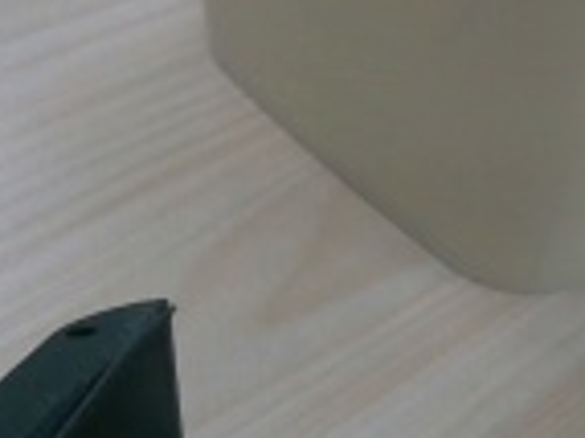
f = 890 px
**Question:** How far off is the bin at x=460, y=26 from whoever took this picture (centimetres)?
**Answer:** 16.7 cm

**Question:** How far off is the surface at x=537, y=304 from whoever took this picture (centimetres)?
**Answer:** 20.1 cm

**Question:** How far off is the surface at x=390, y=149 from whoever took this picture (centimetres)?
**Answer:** 20.6 cm

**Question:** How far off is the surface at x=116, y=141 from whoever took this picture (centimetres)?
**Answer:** 24.1 cm

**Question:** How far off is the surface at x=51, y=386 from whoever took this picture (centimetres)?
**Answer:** 8.1 cm

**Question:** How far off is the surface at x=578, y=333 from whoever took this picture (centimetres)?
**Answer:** 19.5 cm

